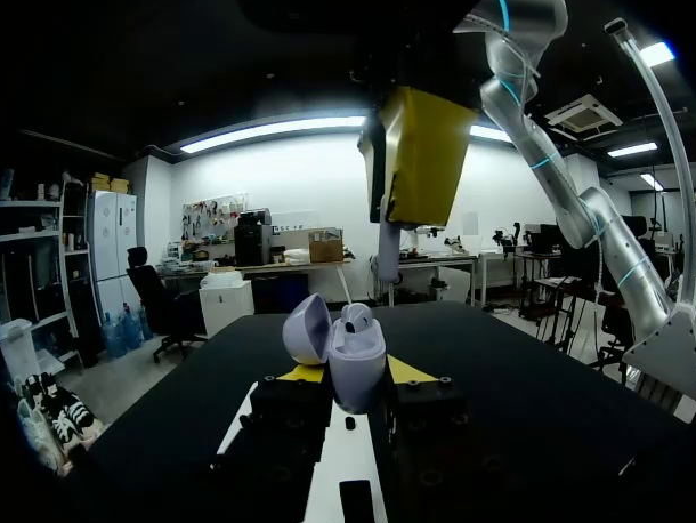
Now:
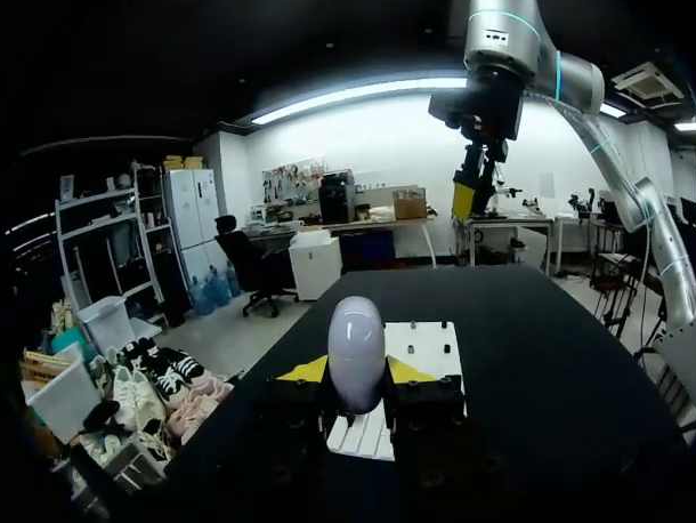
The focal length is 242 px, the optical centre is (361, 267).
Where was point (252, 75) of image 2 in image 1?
[190, 99]
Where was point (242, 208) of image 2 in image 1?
[159, 243]
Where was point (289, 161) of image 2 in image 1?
[210, 196]
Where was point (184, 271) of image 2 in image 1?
[98, 305]
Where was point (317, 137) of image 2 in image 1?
[239, 173]
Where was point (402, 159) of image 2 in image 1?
[321, 200]
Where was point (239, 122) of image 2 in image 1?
[169, 148]
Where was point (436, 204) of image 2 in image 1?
[353, 247]
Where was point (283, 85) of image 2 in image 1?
[216, 113]
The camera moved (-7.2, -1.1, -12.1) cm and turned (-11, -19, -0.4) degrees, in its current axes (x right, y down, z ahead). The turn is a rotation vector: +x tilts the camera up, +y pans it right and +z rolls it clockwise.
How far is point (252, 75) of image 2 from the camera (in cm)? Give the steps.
In image 1: (190, 99)
Lens distortion: too large to triangulate
Depth by eye ≈ 240.5 cm
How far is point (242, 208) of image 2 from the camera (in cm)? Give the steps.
In image 1: (159, 243)
Lens distortion: too large to triangulate
Depth by eye ≈ 343.4 cm
